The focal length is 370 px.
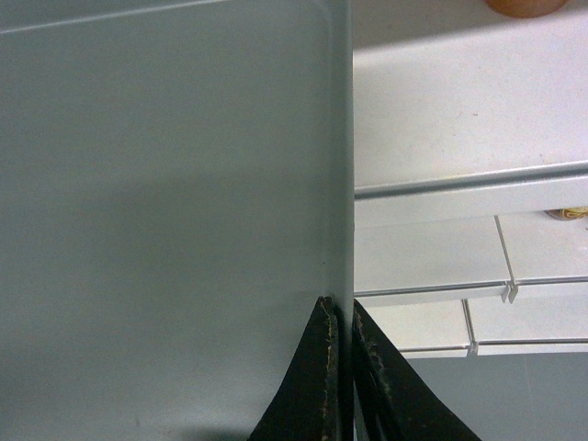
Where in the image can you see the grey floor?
(514, 394)

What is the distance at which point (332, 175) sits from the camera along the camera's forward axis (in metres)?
0.12

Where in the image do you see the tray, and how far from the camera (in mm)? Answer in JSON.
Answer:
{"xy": [165, 184], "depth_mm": 129}

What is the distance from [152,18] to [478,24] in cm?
25.8

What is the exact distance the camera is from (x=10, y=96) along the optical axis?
15.7cm

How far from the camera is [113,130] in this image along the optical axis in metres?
0.14

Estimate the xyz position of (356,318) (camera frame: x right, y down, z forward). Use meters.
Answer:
(0.013, 0.021, 0.087)

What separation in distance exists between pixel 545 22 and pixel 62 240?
35.1 cm

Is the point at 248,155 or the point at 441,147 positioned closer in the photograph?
the point at 248,155

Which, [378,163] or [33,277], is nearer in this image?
[33,277]

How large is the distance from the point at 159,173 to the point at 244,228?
0.04 m

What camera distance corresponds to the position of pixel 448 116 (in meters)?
0.26

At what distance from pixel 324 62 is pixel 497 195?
6.44 inches

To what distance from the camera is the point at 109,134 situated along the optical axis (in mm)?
140

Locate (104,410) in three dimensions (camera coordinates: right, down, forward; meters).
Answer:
(-0.058, 0.054, 0.108)

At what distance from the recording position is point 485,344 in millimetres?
701

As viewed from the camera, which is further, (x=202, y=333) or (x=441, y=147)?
(x=441, y=147)

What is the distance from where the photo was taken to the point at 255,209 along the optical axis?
0.395 ft

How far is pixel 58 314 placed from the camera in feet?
0.39
